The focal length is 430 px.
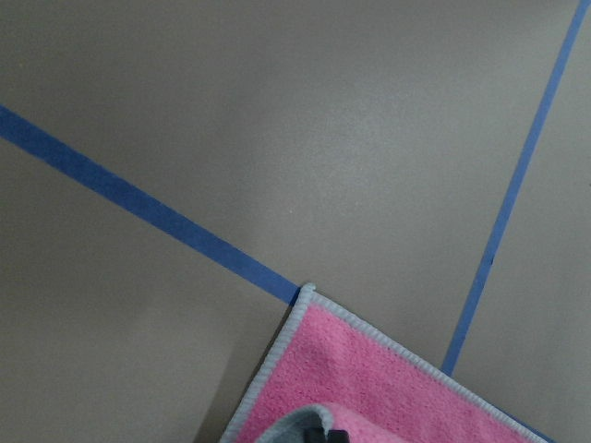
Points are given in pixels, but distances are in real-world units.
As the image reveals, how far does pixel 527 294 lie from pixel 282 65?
22.1 centimetres

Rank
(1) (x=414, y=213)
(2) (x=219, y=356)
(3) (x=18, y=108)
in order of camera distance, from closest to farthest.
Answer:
1. (3) (x=18, y=108)
2. (2) (x=219, y=356)
3. (1) (x=414, y=213)

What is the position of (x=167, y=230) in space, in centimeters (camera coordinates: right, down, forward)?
(-5.6, 0.3, 18.8)

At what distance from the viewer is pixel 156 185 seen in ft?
0.612

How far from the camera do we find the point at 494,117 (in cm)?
28.0

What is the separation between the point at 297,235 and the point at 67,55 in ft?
0.415

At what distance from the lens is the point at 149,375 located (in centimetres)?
18.3

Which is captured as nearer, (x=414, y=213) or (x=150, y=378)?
(x=150, y=378)

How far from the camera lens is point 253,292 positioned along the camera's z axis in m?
0.205

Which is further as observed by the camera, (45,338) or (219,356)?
(219,356)

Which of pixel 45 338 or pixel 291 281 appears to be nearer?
pixel 45 338

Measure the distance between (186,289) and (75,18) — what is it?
0.399 ft

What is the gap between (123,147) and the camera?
0.181 m

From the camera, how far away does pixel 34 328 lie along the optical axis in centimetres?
16.5

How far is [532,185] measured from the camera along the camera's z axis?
29.5 centimetres

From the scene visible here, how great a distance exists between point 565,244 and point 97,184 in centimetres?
30.9

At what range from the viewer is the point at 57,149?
0.558 ft

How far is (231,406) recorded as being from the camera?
0.651 feet

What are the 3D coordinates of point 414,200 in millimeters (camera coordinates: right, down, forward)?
(69, -13, 249)

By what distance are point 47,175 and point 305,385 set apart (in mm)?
149

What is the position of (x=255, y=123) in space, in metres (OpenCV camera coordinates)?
(-0.019, -0.048, 0.207)

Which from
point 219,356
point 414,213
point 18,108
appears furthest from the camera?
point 414,213

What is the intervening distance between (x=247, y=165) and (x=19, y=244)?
0.099 meters
